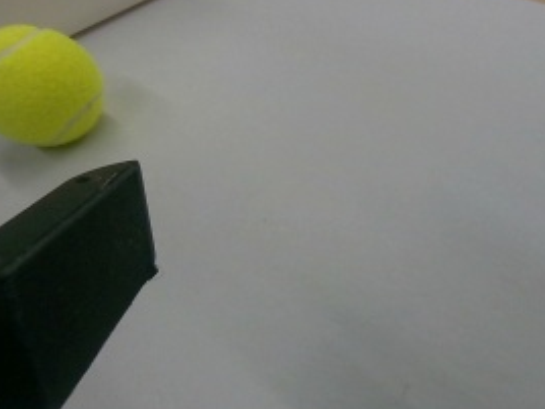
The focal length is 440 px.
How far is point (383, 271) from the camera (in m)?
0.196
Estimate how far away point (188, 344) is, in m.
0.177
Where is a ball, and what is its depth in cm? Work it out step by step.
Location: (33, 84)
Edges: (32, 25), (32, 145)
Size in the image = 145 - 25 = 120 px
Physical size ≈ 6.4 cm
Distance = focal length * physical size / size in the image = 440 * 6.4 / 120 = 23.5 cm
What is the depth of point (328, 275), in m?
0.196
